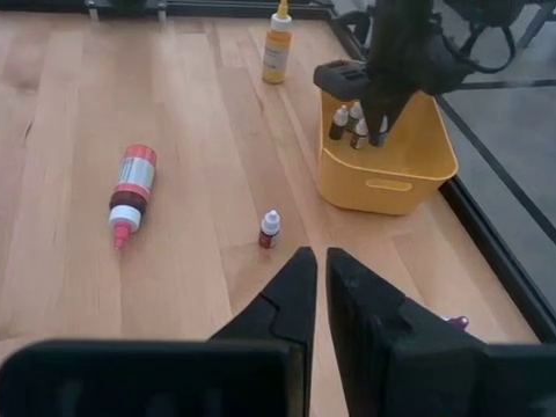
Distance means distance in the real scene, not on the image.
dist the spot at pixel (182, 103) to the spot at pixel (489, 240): 422 mm
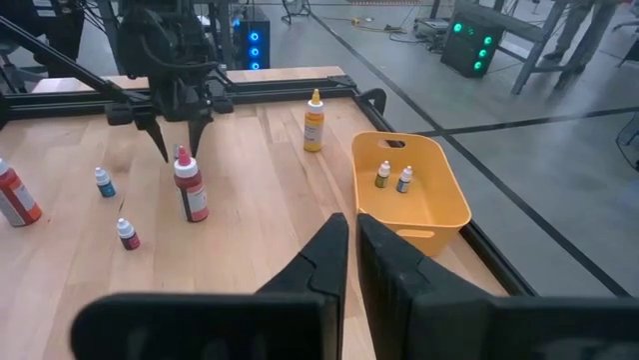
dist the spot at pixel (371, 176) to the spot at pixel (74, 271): 448 mm
